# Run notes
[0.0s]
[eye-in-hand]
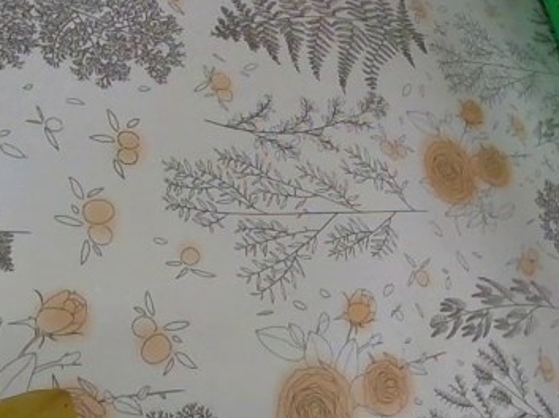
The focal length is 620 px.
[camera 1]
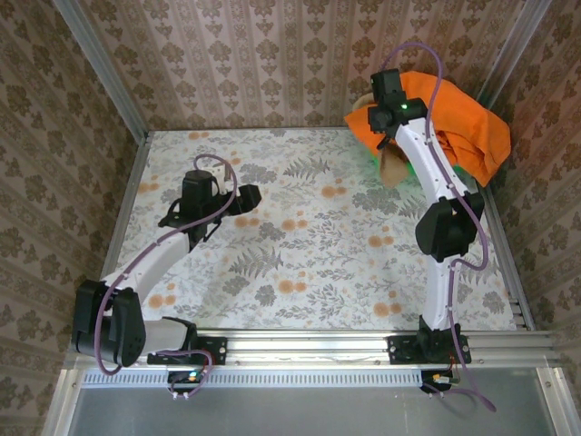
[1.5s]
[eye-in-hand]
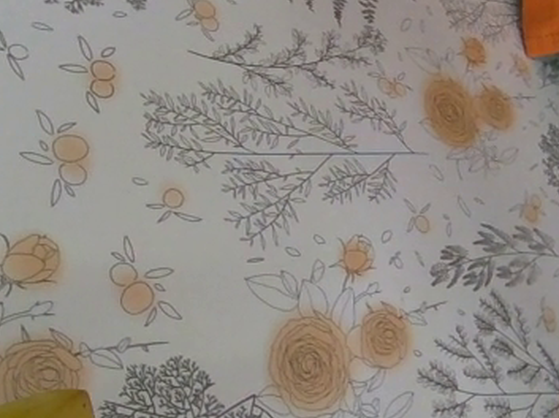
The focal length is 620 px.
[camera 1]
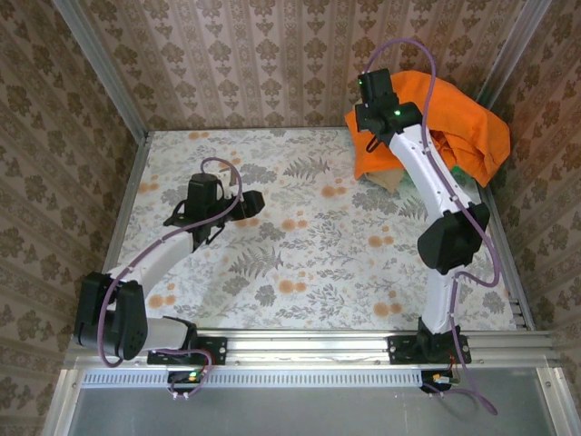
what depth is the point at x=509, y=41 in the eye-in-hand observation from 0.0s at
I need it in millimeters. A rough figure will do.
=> about 457 mm
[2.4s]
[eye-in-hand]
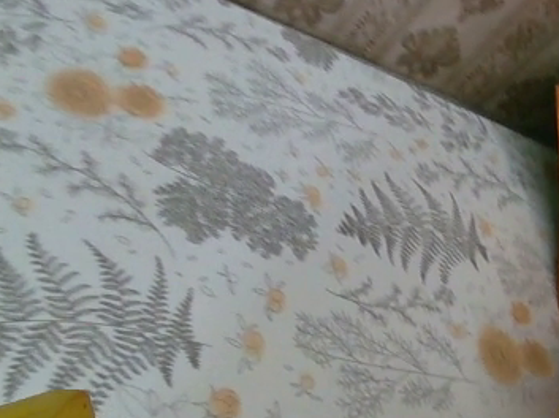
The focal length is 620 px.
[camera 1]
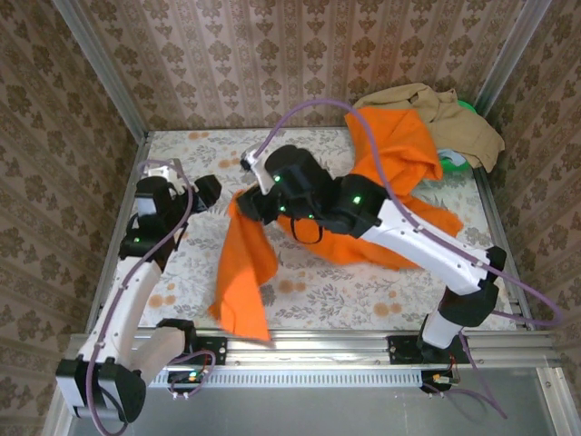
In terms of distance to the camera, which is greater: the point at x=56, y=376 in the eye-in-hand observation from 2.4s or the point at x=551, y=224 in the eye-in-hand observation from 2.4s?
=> the point at x=551, y=224 in the eye-in-hand observation from 2.4s
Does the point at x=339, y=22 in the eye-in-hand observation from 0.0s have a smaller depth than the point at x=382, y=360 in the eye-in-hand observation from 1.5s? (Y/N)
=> N
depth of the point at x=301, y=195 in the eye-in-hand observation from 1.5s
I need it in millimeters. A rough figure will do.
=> about 281 mm
